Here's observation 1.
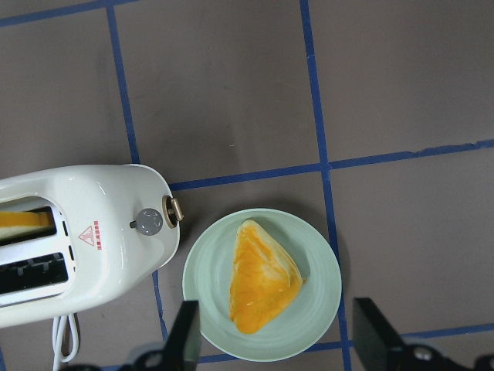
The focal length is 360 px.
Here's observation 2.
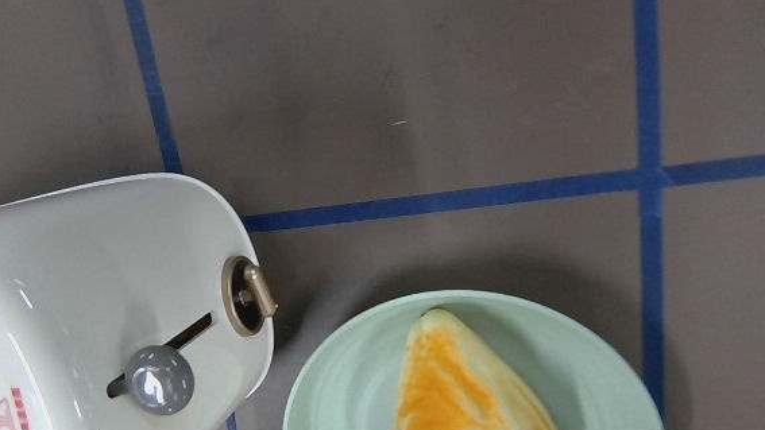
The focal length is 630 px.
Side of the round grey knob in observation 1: left.
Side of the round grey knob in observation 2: left.
